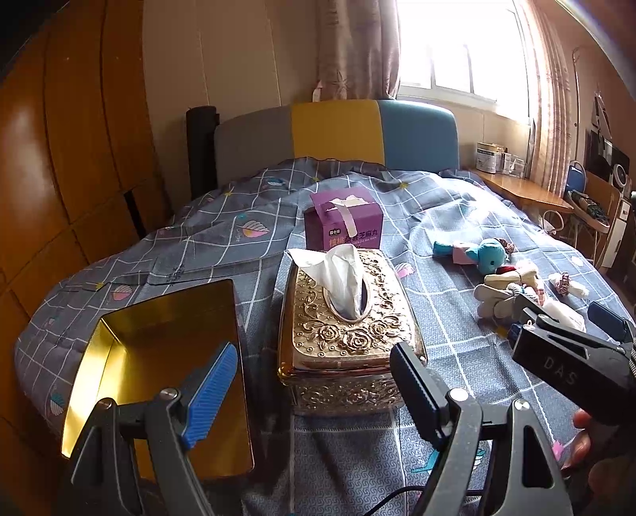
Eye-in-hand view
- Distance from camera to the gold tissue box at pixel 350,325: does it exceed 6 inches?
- Yes.
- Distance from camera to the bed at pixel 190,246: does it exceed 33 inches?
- No.
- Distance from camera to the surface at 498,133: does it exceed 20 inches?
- Yes.
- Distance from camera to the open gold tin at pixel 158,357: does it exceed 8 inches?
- Yes.
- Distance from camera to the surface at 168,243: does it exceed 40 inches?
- No.
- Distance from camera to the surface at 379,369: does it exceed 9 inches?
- No.
